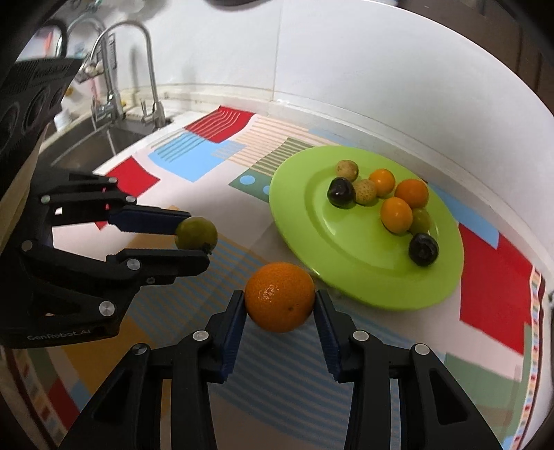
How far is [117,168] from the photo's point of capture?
21.8 centimetres

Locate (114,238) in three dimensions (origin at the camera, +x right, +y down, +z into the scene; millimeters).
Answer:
(-164, 0, 166)

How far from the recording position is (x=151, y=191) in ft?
0.687

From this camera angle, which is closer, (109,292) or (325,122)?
(109,292)

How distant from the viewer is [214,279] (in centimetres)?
15.4

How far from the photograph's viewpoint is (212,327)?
8.2cm

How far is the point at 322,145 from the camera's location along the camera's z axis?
27.9cm

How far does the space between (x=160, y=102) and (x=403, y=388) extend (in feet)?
1.683

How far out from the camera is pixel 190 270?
115 millimetres

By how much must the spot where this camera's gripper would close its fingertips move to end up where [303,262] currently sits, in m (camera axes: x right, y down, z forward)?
(0.015, -0.020, 0.020)

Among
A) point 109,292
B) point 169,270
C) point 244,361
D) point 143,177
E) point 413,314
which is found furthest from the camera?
point 143,177

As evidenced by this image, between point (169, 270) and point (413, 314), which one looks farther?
point (413, 314)

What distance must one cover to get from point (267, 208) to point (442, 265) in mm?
181

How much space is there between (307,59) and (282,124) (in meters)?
0.117

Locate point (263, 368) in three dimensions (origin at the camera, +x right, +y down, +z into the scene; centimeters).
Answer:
(-1.1, 8.3, 11.8)

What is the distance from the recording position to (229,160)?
9.99 inches

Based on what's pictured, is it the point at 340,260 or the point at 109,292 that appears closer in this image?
the point at 109,292

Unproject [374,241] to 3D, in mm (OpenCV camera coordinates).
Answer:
(87, 3, 184)

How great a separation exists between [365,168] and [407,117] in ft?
0.341

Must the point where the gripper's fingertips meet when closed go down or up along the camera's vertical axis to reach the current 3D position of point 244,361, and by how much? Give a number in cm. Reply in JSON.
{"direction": "down", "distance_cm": 4.3}

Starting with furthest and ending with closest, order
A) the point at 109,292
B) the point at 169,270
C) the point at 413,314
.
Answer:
the point at 413,314, the point at 169,270, the point at 109,292

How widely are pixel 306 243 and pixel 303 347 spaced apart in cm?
7.6

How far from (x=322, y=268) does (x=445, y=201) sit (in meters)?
0.232

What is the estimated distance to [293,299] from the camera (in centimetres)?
10.2

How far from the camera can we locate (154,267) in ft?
0.310

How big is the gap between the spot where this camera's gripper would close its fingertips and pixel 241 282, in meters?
0.040

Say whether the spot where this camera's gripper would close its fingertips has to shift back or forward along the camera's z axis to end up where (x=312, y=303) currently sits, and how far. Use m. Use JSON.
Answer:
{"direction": "back", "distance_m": 0.020}
